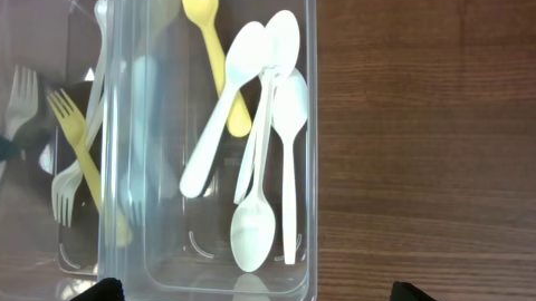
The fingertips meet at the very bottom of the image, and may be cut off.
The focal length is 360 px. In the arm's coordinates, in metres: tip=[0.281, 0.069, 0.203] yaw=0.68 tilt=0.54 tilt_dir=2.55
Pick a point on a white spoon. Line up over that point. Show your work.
White spoon: at (248, 56)
Going straight down, the gripper lands at: (301, 228)
Error right in the picture ≈ -0.042 m
Error up in the picture ≈ 0.143 m
Picture right, in the arm's axes = (cos(yaw), sin(yaw)) = (cos(0.68), sin(0.68)) = (0.778, 0.629)
Picture up, in the arm's axes = (-sin(yaw), cos(yaw)) = (-0.629, 0.778)
Move = error right * picture right + error up * picture up = -0.042 * (0.778, 0.629) + 0.143 * (-0.629, 0.778) = (-0.123, 0.085) m
Target = tip + move = (0.281, 0.069) + (-0.123, 0.085) = (0.158, 0.154) m
Length of the move = sqrt((-0.123)^2 + 0.085^2) = 0.150 m
Lined up before moving (within 0.02 m)? 0.150 >= 0.02, so no
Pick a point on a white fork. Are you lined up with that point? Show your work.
White fork: at (21, 110)
Going straight down, the gripper lands at: (301, 228)
Error right in the picture ≈ -0.286 m
Error up in the picture ≈ 0.112 m
Picture right, in the arm's axes = (cos(yaw), sin(yaw)) = (cos(0.68), sin(0.68)) = (0.778, 0.629)
Picture up, in the arm's axes = (-sin(yaw), cos(yaw)) = (-0.629, 0.778)
Move = error right * picture right + error up * picture up = -0.286 * (0.778, 0.629) + 0.112 * (-0.629, 0.778) = (-0.293, -0.093) m
Target = tip + move = (0.281, 0.069) + (-0.293, -0.093) = (-0.012, -0.024) m
Length of the move = sqrt((-0.293)^2 + (-0.093)^2) = 0.307 m
Lined up (within 0.02 m)? 0.307 >= 0.02, so no
